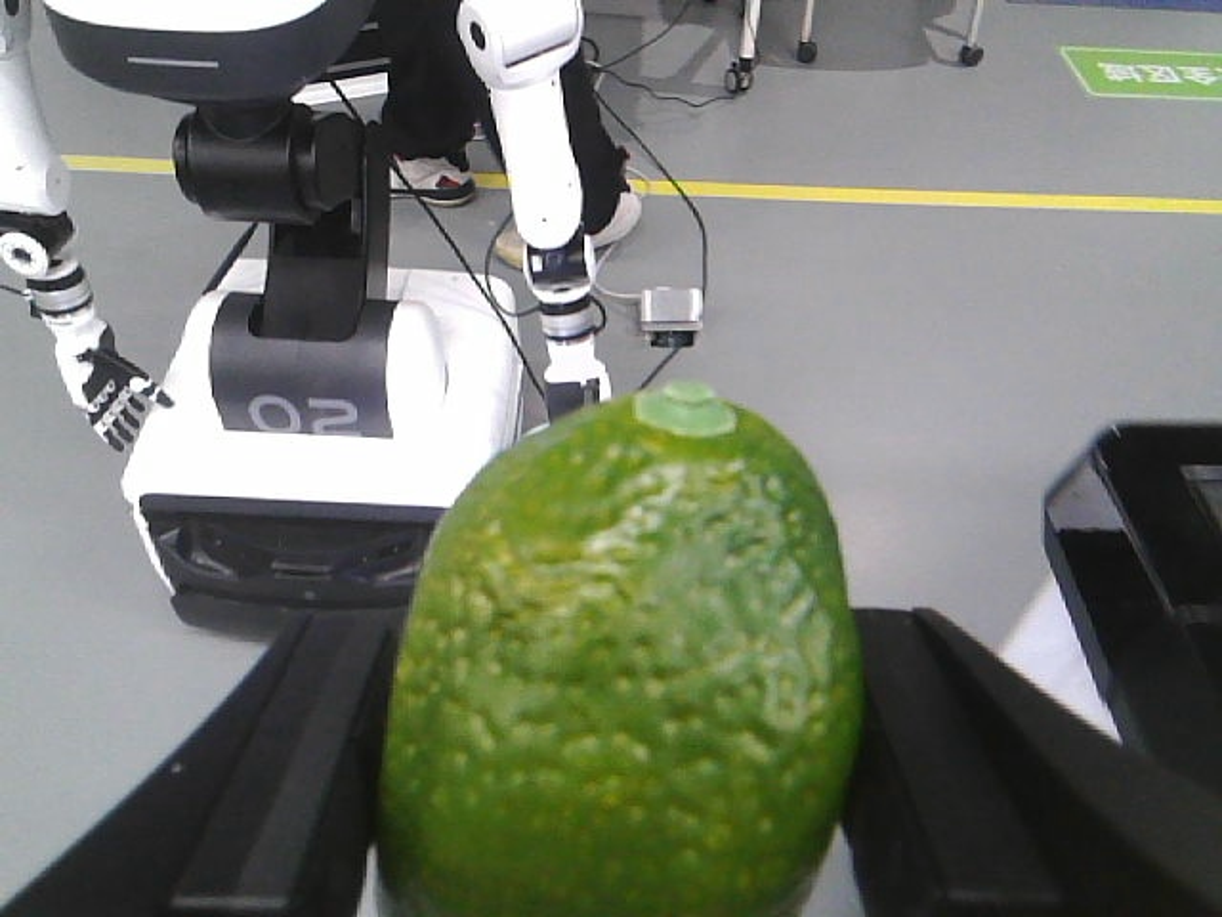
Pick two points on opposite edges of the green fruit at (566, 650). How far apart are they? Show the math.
Physical span: about 4.8 cm
Edge pixels: (401, 650), (858, 650)
Apparent span = 858 - 401 = 457 px
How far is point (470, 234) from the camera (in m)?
2.08
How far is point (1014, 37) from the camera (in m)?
2.85
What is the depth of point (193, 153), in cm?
94.9
